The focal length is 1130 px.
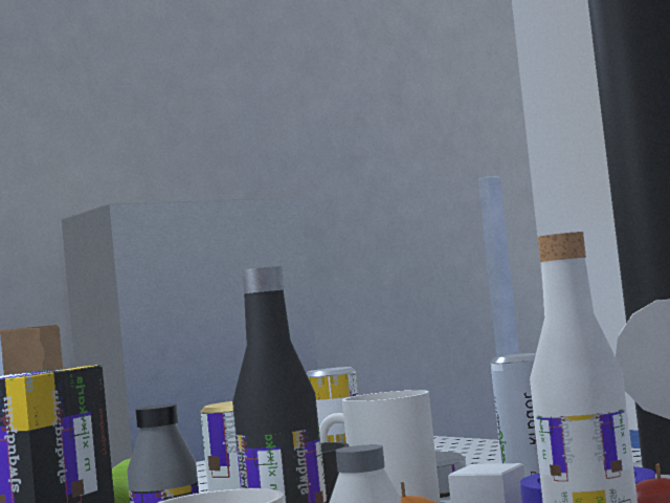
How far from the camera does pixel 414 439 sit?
103.7 centimetres

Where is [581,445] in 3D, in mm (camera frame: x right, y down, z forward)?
(155, 122, 712)

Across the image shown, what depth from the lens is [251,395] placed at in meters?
0.788

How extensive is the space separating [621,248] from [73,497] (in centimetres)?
48.3

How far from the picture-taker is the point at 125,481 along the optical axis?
1.033 m

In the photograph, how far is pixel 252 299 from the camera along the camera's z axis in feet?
2.636

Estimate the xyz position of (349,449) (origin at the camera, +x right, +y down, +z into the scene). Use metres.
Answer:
(0.009, 0.125, 0.715)

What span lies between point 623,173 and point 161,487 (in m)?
0.451

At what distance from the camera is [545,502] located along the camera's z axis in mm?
734

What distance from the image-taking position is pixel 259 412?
2.572ft

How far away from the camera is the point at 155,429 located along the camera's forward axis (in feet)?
2.641

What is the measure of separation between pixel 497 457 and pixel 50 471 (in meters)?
0.666

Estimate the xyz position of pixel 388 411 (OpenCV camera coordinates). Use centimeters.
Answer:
(4.9, 14.6, 103.3)

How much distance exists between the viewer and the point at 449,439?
5.061 feet

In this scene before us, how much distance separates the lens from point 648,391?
2.964 ft
